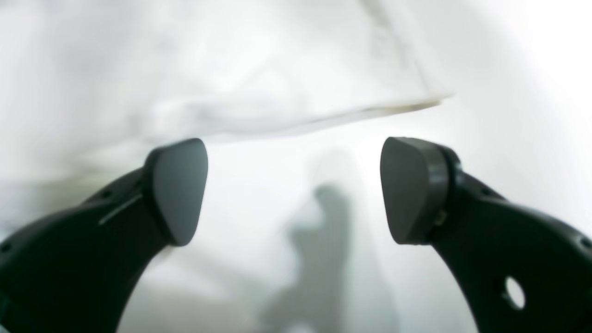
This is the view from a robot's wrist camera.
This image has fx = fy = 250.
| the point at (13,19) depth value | 0.13m |
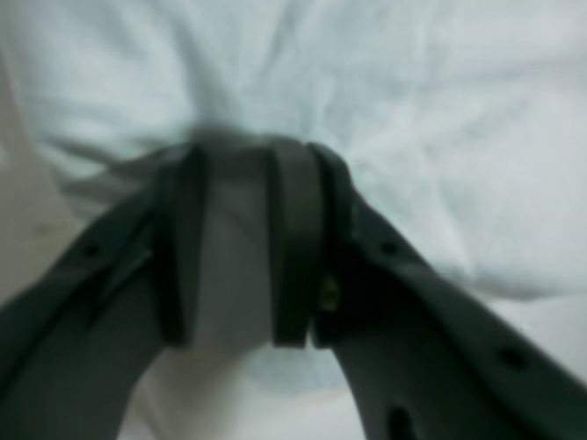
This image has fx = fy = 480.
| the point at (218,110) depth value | 0.13m |
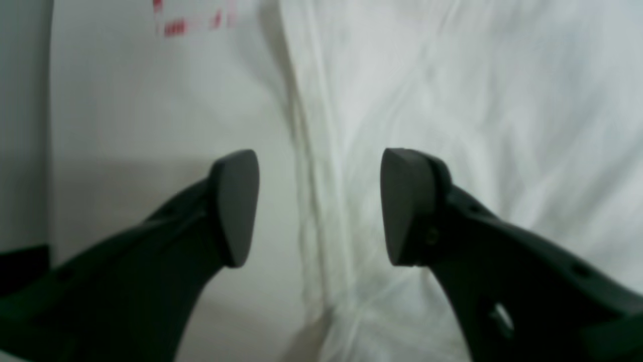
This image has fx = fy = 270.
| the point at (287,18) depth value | 0.23m |
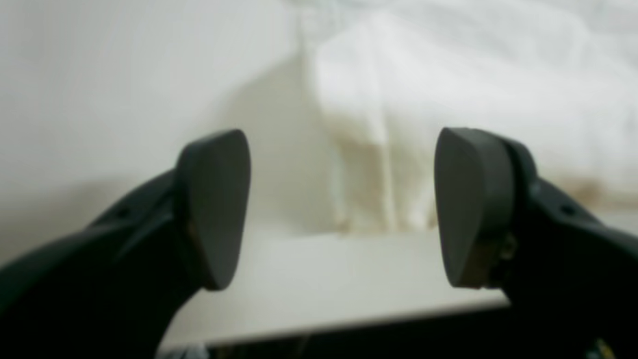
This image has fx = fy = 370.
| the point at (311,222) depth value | 0.22m |
